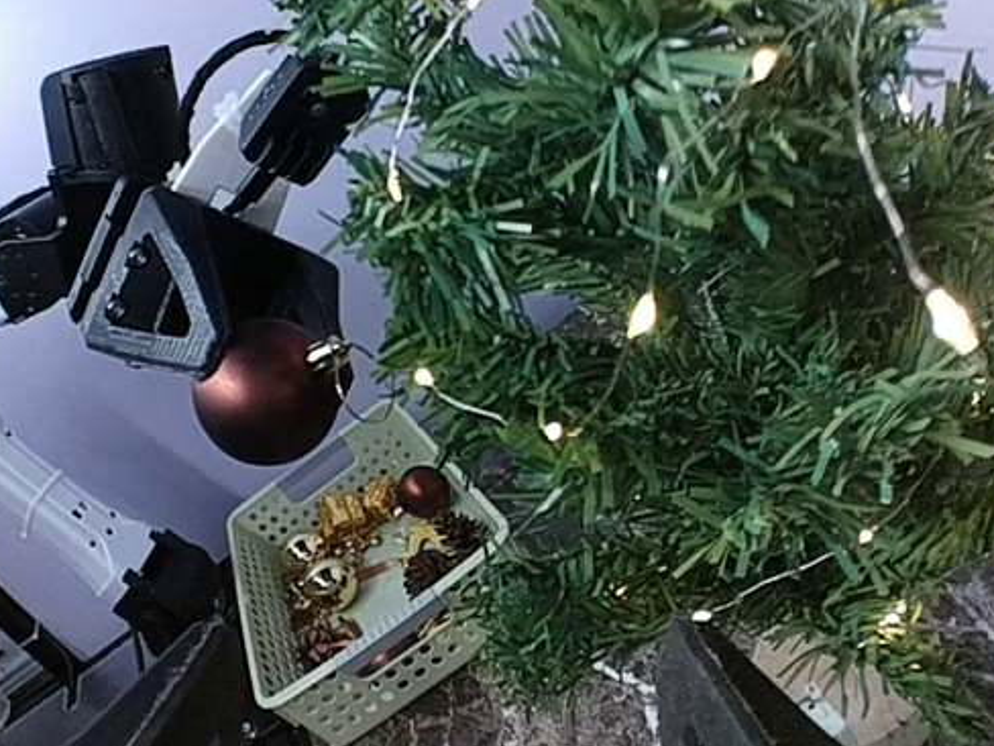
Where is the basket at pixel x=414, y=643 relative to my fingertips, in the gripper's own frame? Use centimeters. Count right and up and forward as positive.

-2, -29, 23

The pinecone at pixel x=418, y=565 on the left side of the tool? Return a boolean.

true

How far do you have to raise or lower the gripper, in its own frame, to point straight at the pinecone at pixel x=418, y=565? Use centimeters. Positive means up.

-32

